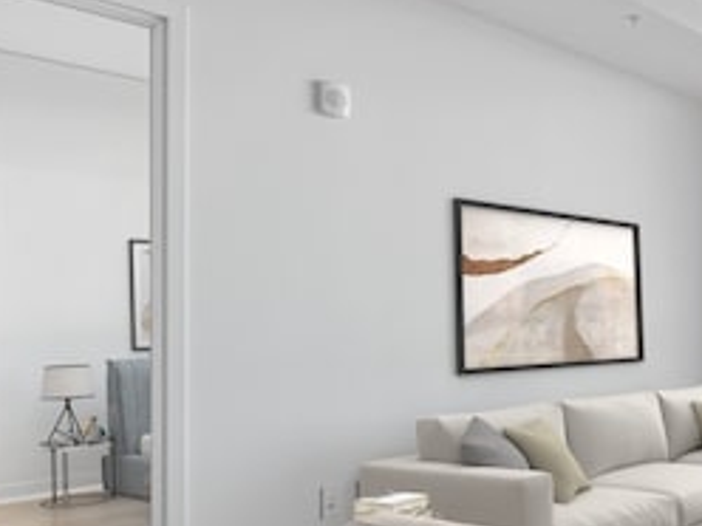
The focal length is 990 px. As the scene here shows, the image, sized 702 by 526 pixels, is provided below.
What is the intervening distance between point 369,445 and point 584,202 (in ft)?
6.73

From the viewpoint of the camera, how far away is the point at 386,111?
14.2 ft

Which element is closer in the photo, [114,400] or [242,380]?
[242,380]

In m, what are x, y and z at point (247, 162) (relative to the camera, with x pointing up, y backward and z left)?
(0.36, -3.81, 0.36)

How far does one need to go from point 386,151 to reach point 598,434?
164 cm

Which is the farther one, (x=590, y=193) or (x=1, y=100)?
(x=1, y=100)

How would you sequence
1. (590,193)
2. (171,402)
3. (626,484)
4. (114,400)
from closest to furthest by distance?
1. (171,402)
2. (626,484)
3. (590,193)
4. (114,400)

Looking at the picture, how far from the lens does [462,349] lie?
15.0 ft

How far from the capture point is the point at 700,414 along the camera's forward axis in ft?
16.6

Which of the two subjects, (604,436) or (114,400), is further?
(114,400)

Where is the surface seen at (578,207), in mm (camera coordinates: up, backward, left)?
(306, -5334, -1253)

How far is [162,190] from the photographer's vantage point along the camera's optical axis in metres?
3.56

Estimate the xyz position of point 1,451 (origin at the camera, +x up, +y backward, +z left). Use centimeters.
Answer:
(-118, -664, 211)

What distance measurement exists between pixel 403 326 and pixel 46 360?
337 cm

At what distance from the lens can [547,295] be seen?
16.6 feet

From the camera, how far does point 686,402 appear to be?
5109mm

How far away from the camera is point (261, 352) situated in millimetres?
3799

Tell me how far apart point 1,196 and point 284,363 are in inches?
138

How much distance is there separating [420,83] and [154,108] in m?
1.33

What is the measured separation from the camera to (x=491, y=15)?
15.6 ft

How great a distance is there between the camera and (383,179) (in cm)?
427

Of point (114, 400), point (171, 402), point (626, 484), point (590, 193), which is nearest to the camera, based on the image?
point (171, 402)

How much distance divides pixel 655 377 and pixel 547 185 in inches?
61.2
